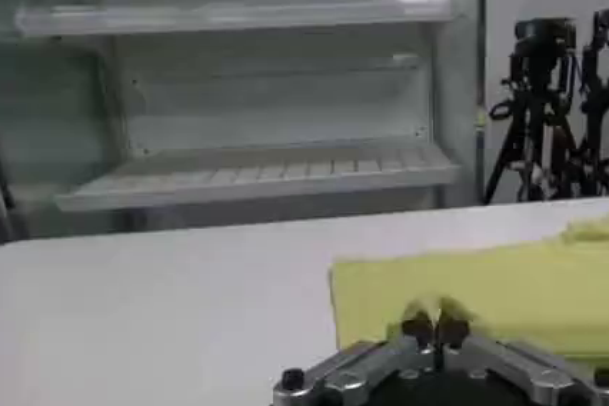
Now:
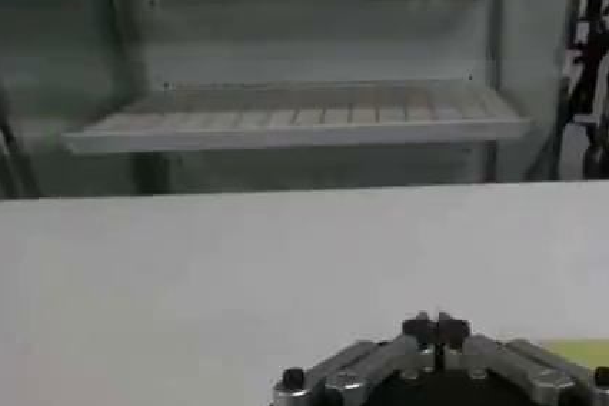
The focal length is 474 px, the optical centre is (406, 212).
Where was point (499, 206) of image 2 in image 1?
[406, 228]
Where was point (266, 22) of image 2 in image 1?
[235, 94]
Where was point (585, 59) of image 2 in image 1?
[512, 113]
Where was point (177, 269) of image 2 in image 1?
[159, 280]
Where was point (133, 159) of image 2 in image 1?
[116, 215]
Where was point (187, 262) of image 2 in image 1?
[166, 276]
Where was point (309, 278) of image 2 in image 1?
[256, 280]
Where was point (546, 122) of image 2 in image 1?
[472, 167]
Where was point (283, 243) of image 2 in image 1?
[239, 260]
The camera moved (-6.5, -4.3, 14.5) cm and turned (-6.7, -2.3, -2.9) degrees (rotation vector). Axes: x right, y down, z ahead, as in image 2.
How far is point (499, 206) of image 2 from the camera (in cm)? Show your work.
Match in image 1: (406, 228)
Lens distortion: small
With the camera's turn undone = (406, 228) rotated by (6.7, 2.3, 2.9) degrees = (426, 173)
Shift in x = 426 - 499 = -73 px
Pixels from centre = 426 - 406 = 20 px
Depth = (focal length * move right - pixels from centre * move ahead) / shift = (474 * (-6.5) - 20 * 14.5) / (-73) = (-3081 - 290) / (-73) = -3371 / (-73) = 46.2 cm
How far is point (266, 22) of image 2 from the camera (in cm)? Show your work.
Match in image 1: (235, 94)
Lens distortion: small
With the camera's turn undone = (235, 94) rotated by (6.7, 2.3, 2.9) degrees = (258, 27)
Shift in x = 258 - 266 = -8 px, too small to triangulate
Estimated depth ~ 115.4 cm
